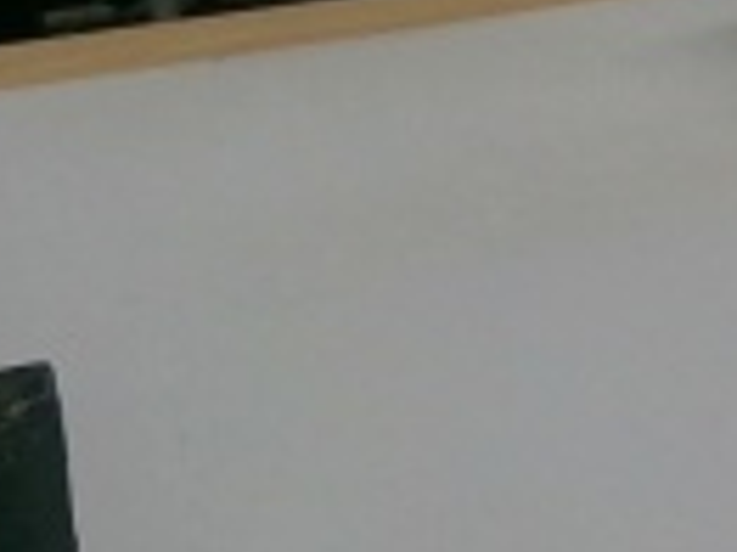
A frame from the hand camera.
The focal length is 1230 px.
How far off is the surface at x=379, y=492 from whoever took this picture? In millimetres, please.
It's 253 millimetres away.
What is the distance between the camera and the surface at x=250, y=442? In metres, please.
I'd say 0.271 metres.
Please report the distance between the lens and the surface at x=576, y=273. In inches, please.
I'd estimate 12.6 inches.
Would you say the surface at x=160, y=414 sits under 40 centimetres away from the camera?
Yes
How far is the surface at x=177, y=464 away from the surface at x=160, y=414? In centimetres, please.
Best guess: 1.8 centimetres.
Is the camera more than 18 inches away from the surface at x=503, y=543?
No
